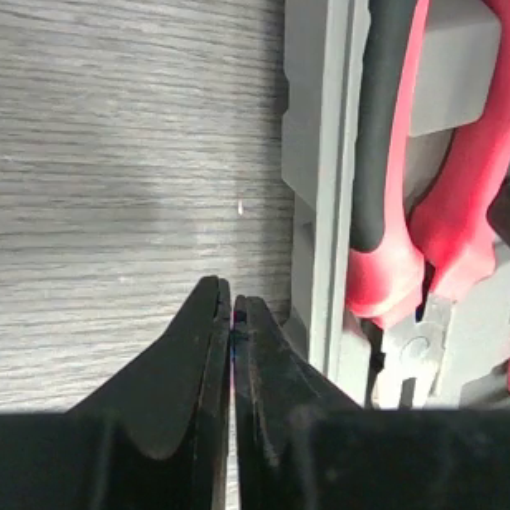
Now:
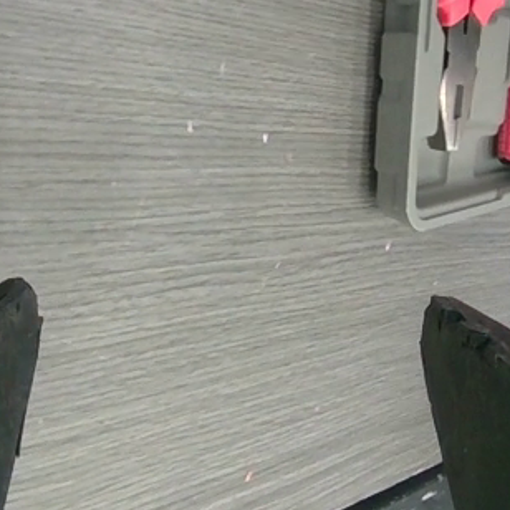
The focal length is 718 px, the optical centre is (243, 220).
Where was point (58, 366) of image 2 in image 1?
hidden
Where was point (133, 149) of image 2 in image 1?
[154, 238]
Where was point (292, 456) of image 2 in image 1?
out of view
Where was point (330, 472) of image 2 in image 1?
out of view
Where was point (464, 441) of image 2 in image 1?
on the gripper
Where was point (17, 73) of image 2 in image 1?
out of view
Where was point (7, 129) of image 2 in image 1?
out of view
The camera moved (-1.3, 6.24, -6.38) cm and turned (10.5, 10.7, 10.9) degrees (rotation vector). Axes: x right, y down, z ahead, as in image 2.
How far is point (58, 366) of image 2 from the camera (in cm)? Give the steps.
In image 1: hidden, so can't triangulate
Depth by eye: about 21.7 cm
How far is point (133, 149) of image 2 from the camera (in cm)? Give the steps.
In image 1: (154, 238)
Lens distortion: small
With the camera's turn undone = (154, 238) rotated by (-10.5, -10.7, -10.9) degrees = (28, 406)
Disparity in y = 406 - 149 = 257 px
Pixels from centre = 406 - 220 = 186 px
Depth = (focal length * move down - pixels from centre * move ahead) / disparity = (718 * 6.24 - 186 * (-6.38)) / 257 = (4480.32 - (-1186.68)) / 257 = 5667 / 257 = 22.1 cm
